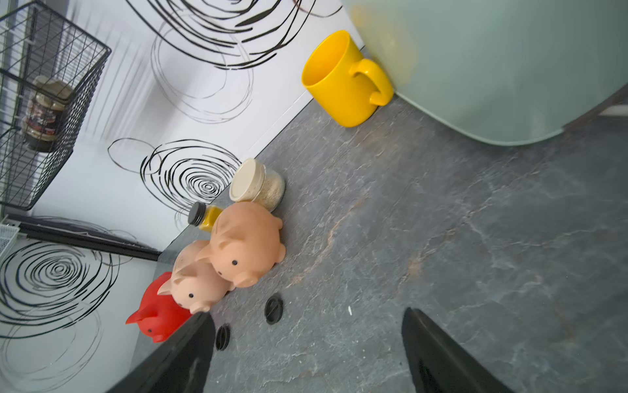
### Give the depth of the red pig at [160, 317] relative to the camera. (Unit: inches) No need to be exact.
17 inches

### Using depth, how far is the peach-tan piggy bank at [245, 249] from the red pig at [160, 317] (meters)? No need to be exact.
0.28 meters

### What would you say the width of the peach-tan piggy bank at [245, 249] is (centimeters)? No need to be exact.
10 centimeters

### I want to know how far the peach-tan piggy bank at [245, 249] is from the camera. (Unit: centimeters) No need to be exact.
30 centimeters

